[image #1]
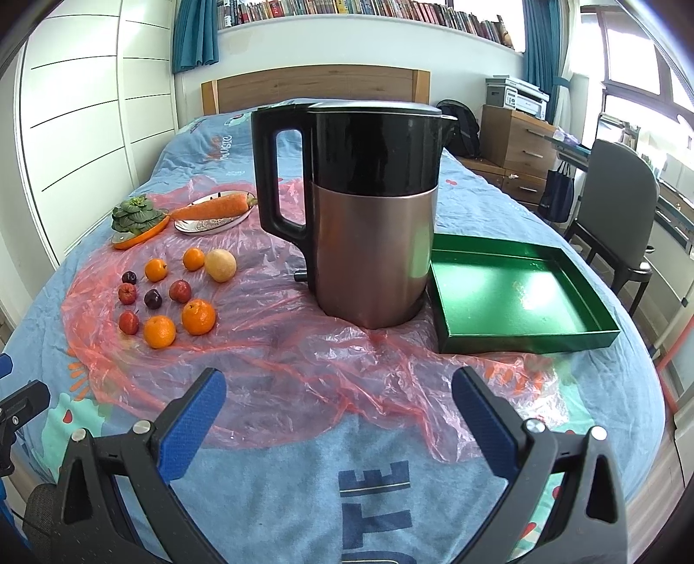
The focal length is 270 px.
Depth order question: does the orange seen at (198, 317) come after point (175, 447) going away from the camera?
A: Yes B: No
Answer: A
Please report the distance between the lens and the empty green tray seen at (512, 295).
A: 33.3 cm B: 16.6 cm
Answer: A
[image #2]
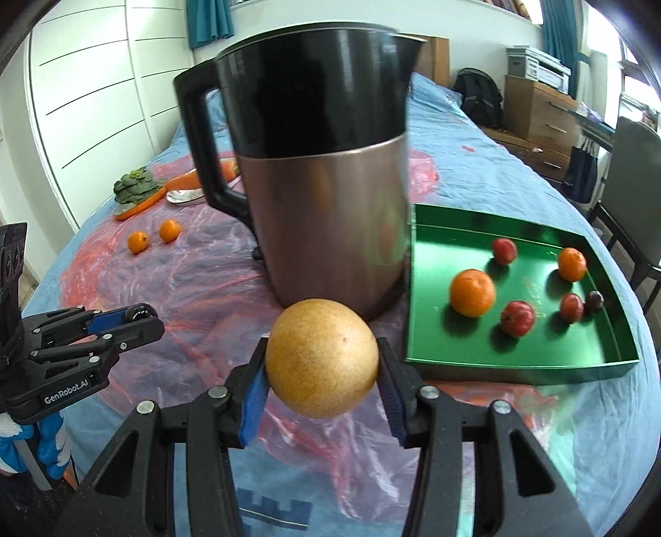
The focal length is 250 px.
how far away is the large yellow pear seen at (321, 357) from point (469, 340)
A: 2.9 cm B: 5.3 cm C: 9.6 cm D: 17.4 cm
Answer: D
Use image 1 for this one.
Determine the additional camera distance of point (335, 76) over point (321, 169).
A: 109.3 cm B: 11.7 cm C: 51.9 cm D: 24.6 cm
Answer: A
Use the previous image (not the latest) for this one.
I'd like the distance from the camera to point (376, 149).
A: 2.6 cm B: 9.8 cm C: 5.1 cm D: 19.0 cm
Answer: D
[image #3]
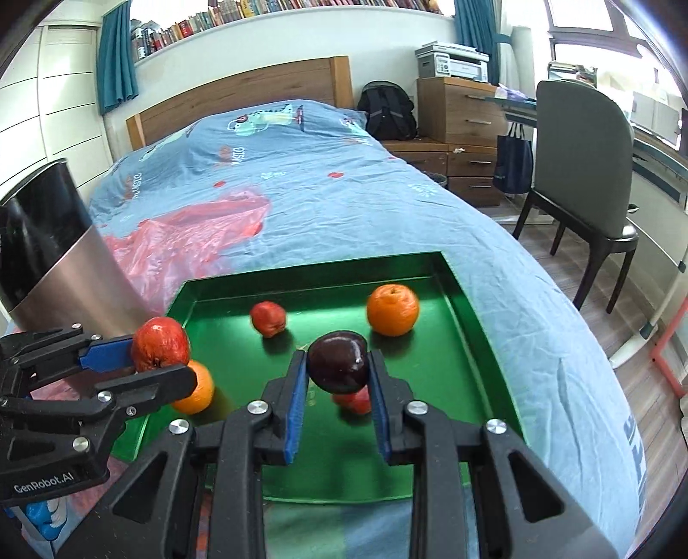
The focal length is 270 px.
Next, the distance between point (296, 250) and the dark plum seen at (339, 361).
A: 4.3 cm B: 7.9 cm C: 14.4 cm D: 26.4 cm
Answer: D
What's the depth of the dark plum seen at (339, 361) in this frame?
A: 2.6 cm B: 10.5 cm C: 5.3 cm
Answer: B
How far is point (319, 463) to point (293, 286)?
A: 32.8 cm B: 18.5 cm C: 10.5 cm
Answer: B
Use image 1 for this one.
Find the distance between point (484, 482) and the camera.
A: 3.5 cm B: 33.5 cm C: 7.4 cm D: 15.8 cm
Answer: D
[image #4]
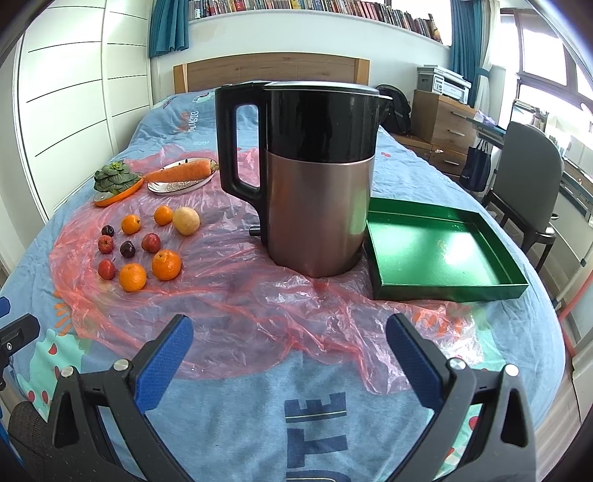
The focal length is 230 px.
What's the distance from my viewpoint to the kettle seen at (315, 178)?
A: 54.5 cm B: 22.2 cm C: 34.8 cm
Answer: B
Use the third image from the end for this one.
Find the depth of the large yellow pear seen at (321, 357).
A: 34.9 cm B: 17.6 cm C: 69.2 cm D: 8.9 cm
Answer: D
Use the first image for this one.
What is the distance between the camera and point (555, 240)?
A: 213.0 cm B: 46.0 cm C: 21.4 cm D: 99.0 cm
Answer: B
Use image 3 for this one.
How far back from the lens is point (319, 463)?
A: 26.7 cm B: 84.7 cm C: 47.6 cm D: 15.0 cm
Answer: D
